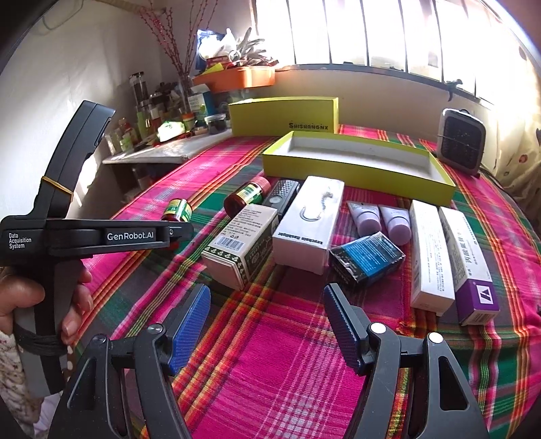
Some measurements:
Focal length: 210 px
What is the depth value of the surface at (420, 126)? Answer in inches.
The surface at (420, 126) sits 20 in from the camera.

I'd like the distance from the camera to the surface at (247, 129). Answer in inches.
The camera sees the surface at (247, 129) at a depth of 20 in.

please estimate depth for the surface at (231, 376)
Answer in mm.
The distance between the lens and the surface at (231, 376) is 105 mm.

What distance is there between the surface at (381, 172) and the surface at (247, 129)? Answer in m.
Between the surface at (381, 172) and the surface at (247, 129), the distance is 0.39 m.

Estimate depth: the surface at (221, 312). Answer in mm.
The distance from the camera to the surface at (221, 312) is 142 mm.

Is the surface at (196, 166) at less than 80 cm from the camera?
Yes

